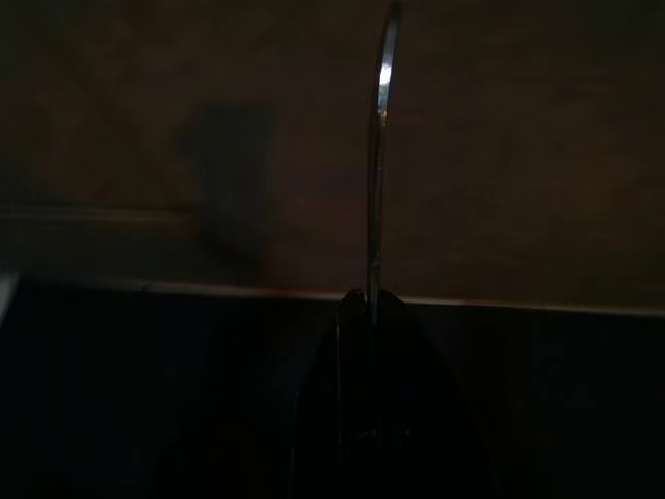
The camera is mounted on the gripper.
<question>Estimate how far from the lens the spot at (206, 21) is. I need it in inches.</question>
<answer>Approximately 8.9 in.</answer>
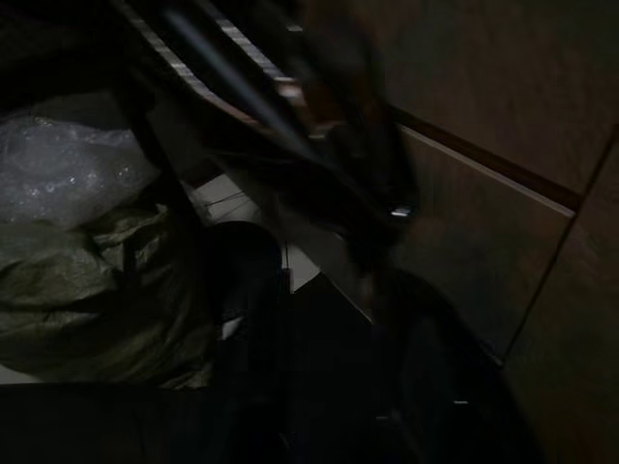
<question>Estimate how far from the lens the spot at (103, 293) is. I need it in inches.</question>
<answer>Approximately 27.0 in.</answer>
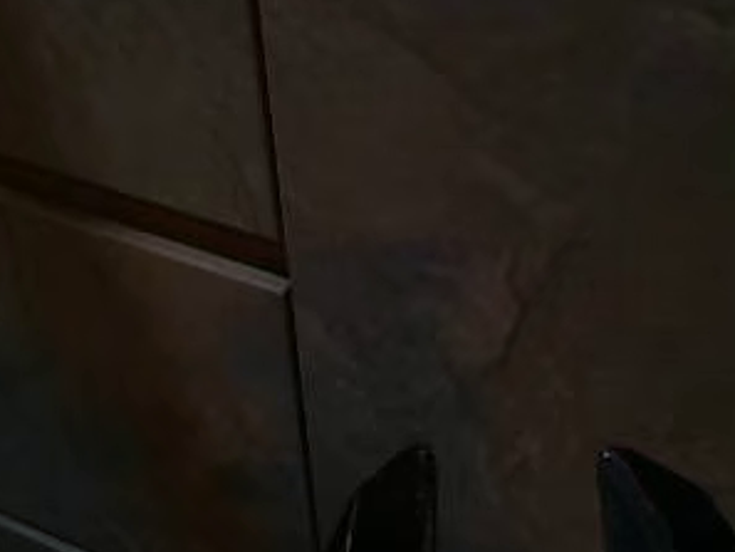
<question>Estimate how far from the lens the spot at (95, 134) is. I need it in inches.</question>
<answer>Approximately 11.3 in.</answer>
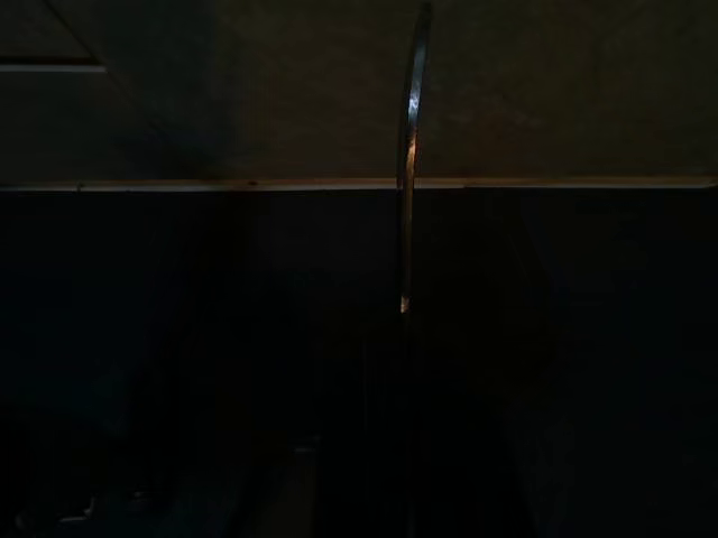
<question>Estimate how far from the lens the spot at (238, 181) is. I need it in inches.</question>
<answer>Approximately 26.5 in.</answer>
